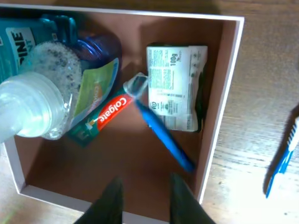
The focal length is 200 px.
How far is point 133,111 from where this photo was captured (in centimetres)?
25.1

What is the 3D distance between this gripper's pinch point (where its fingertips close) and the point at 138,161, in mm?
187

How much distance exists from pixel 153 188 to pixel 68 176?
10.6 centimetres

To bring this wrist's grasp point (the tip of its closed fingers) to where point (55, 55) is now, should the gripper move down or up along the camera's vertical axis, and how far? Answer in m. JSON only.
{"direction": "up", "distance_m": 0.073}

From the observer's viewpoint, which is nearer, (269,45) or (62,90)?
(62,90)

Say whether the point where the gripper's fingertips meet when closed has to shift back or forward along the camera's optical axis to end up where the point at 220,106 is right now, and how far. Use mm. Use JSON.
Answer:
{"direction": "forward", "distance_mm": 44}

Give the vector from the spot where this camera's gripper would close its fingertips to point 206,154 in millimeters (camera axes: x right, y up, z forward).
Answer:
(52, 0, 74)

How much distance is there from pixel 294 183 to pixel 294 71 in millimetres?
136

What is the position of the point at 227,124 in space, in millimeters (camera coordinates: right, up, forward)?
(88, -14, 233)

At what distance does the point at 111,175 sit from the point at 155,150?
6.6 centimetres

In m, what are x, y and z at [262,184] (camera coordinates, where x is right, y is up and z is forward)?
(0.140, -0.090, 0.255)

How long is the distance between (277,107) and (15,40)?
248 millimetres

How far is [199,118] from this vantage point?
0.210m

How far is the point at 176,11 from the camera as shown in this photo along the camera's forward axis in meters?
0.199

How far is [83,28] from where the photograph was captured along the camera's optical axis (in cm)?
22.3

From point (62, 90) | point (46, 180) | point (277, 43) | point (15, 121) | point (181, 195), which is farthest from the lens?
point (46, 180)

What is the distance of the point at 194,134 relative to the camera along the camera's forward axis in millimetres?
246

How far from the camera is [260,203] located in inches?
10.50

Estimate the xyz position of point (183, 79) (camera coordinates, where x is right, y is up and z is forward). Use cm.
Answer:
(3.3, 3.1, 19.7)

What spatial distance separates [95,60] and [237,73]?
0.141 metres

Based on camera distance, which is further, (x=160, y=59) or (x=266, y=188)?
(x=266, y=188)

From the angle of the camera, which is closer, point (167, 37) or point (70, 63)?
point (70, 63)

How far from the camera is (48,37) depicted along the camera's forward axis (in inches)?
7.15

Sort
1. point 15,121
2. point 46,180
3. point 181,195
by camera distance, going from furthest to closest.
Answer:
point 46,180, point 15,121, point 181,195

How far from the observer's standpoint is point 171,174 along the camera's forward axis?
0.882ft

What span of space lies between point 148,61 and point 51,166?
18.6cm

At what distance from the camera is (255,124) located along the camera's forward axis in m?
0.226
